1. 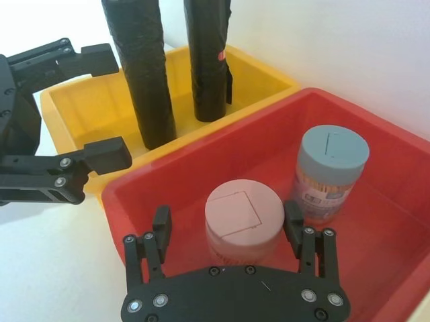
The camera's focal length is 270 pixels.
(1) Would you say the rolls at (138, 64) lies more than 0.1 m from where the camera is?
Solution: yes
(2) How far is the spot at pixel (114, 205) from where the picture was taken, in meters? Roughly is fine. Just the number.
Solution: 0.18
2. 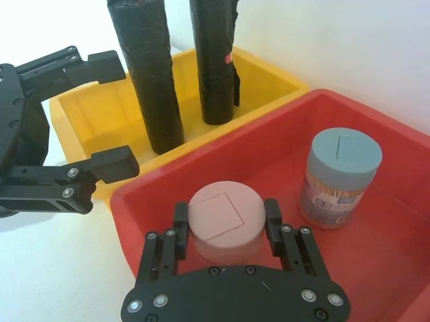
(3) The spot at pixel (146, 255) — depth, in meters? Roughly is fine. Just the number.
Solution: 0.14
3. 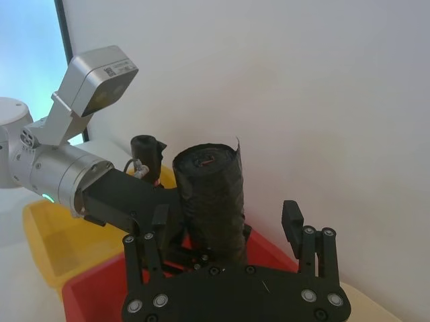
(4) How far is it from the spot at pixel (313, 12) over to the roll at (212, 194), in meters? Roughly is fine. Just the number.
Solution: 0.23
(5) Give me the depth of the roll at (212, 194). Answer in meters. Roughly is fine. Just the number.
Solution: 0.17
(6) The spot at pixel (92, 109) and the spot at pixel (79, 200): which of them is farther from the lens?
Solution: spot at pixel (79, 200)
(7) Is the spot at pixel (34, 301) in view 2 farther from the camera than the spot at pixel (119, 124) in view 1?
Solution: no
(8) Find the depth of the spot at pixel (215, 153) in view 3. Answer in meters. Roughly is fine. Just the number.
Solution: 0.19
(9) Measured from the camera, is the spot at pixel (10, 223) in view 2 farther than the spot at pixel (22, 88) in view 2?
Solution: yes
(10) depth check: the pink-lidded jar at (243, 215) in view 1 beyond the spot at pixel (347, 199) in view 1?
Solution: no
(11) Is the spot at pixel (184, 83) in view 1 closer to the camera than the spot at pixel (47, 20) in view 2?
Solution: yes
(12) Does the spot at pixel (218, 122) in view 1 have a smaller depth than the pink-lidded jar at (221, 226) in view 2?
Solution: no
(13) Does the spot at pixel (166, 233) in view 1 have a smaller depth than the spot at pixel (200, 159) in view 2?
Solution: yes
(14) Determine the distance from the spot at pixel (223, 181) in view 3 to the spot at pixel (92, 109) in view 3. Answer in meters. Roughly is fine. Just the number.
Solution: 0.11
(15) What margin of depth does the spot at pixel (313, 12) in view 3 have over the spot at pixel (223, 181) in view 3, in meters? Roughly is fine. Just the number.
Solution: 0.11
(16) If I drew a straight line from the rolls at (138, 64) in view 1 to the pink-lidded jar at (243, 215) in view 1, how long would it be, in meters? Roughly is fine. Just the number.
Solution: 0.16
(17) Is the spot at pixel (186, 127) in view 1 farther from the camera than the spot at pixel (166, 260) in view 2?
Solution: yes
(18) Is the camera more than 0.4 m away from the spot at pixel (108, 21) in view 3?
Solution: yes
